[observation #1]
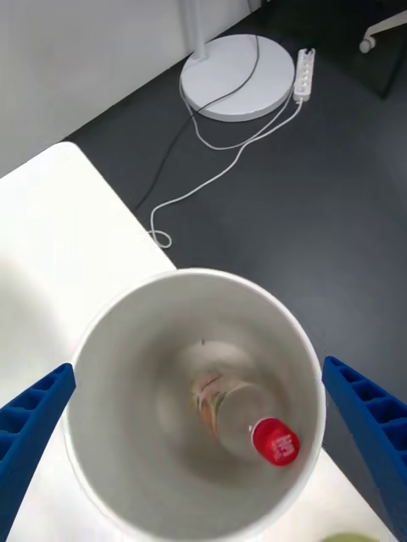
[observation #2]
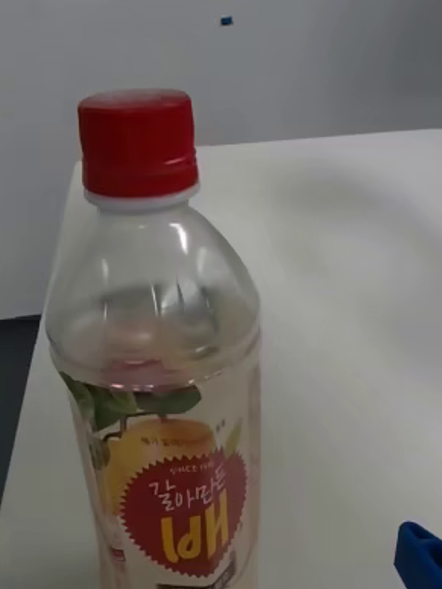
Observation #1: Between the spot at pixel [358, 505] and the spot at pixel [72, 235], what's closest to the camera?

spot at pixel [358, 505]

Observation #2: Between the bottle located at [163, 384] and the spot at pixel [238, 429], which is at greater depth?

spot at pixel [238, 429]

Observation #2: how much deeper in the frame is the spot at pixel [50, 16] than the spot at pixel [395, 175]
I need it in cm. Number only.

82.3

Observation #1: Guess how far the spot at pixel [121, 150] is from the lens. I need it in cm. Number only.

164.4

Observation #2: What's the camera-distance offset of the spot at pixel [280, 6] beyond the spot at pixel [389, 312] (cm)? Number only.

124.9

